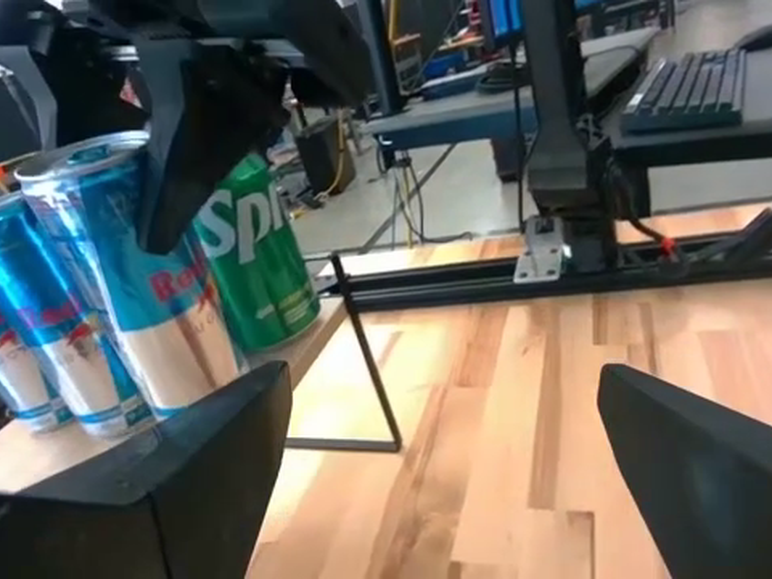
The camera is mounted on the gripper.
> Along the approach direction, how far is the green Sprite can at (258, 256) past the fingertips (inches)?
7.5 inches
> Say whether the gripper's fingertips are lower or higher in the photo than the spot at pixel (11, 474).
higher
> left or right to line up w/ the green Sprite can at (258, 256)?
left
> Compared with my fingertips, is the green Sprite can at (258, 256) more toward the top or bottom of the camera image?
top
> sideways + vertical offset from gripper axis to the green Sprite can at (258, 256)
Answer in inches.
left by 3.6 inches, then down by 1.0 inches
